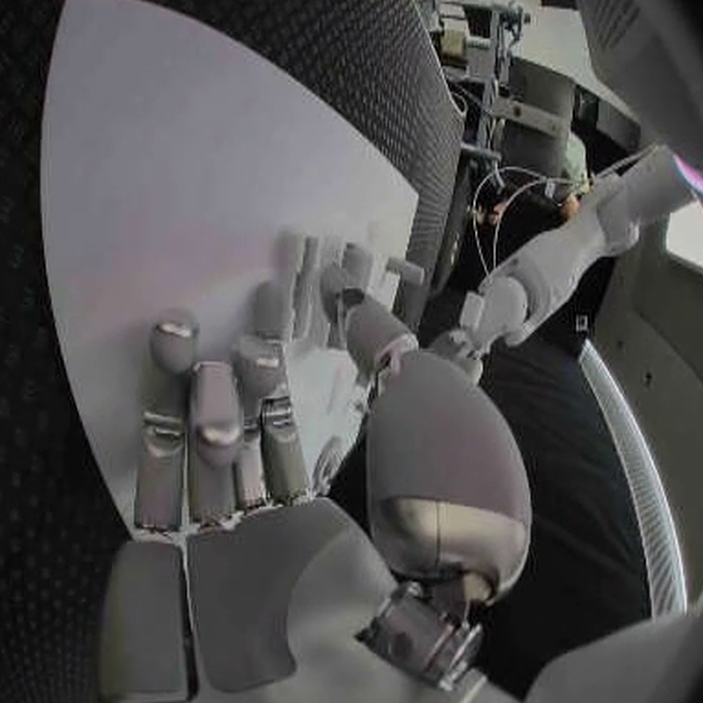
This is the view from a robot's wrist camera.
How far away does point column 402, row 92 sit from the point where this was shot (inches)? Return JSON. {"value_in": 8.1}
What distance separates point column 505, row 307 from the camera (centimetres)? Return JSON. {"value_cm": 37.7}
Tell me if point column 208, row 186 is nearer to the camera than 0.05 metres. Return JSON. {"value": false}
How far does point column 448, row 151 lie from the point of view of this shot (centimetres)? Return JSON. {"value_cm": 45.1}
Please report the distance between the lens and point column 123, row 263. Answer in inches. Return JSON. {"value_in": 2.4}
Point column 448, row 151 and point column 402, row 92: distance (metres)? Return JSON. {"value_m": 0.317}
